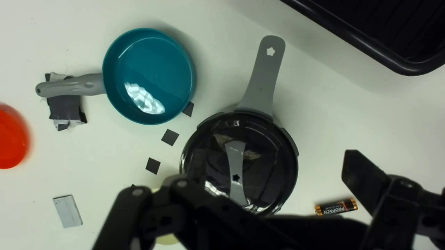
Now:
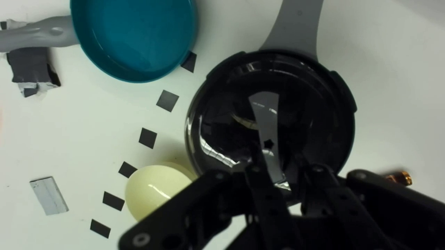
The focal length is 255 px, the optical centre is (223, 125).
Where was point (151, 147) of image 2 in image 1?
[155, 173]
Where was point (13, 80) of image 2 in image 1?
[50, 117]
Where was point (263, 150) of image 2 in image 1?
[232, 181]
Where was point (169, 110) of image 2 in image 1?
[171, 144]
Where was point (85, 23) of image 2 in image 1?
[111, 79]
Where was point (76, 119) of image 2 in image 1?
[96, 149]
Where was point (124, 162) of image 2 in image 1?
[132, 185]
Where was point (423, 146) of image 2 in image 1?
hidden
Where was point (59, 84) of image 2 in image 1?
[86, 122]
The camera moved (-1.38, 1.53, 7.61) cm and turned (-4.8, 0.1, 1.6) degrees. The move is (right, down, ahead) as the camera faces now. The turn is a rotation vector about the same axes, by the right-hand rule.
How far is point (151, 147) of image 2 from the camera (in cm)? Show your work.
In image 1: (155, 173)
Lens distortion: small
Without the rotation = (155, 173) rotated by (4.8, -0.1, -1.6) degrees = (156, 153)
Parallax in y = 153 − 147 = 6 px, too small to triangulate
Depth by eye ≈ 28.8 cm
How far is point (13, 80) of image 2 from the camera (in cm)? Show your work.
In image 1: (50, 117)
Lens distortion: small
Without the rotation = (50, 117) rotated by (4.8, -0.1, -1.6) degrees = (48, 100)
Parallax in x = 48 − 13 = 35 px
Pixels from centre = 48 − 223 = -175 px
Depth = (focal length × move right − pixels from centre × move ahead) / parallax = (255 × (-1.38) − (-175) × 7.61) / 35 = (-351.9 − (-1331.75)) / 35 = 979.85 / 35 = 28.0 cm
